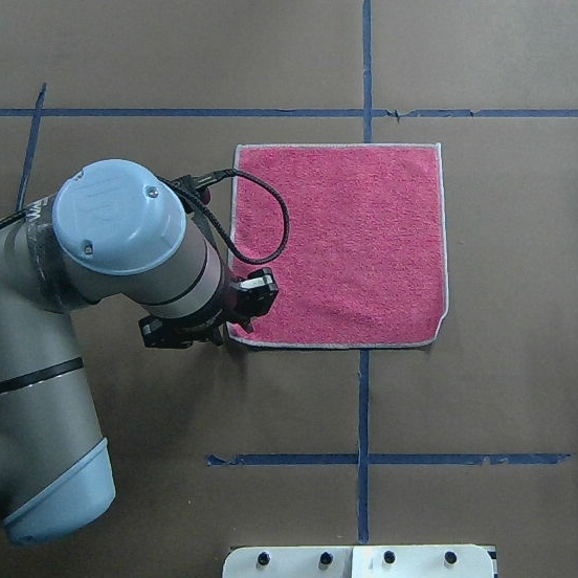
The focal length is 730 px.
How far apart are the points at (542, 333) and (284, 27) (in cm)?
49.5
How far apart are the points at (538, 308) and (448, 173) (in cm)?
18.8
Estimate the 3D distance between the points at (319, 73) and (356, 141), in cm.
10.7
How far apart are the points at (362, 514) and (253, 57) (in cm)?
55.1
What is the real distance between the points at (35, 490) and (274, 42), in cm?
60.3
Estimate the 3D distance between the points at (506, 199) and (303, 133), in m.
0.256
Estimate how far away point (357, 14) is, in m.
0.946
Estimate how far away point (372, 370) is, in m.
0.786
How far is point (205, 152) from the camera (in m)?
0.882
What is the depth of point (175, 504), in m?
0.738
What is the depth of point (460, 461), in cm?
75.9
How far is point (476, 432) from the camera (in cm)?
76.5
